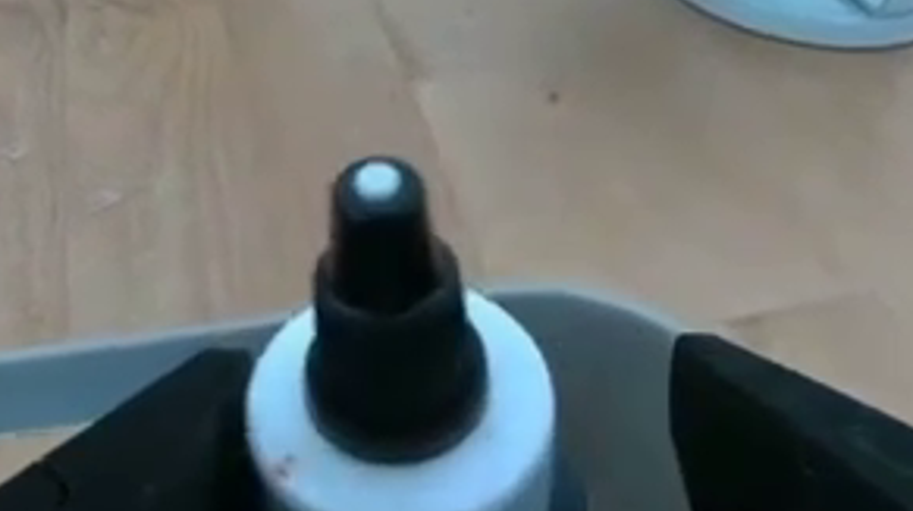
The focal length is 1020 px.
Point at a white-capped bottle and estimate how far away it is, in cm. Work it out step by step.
Position in the image: (393, 412)
Opposite edges: (252, 459), (560, 459)
Size in pixels = 560 − 252 = 308 px
Real size ≈ 2.6 cm
Depth = focal length × real size / size in pixels = 1020 × 2.6 / 308 = 8.6 cm
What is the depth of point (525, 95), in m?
0.280
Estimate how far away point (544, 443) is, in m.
0.085
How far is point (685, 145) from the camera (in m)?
0.266
